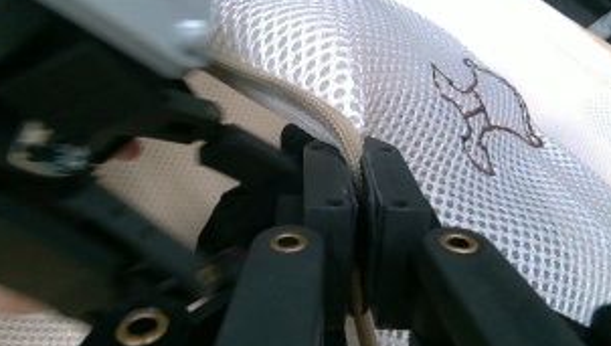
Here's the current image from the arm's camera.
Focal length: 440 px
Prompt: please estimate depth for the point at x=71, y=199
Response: 3.6 in from the camera.

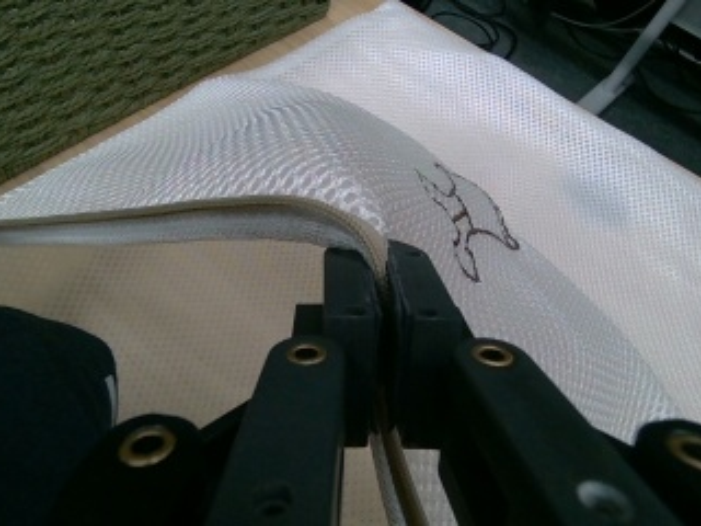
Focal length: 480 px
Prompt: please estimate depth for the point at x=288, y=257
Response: 10.3 in from the camera.

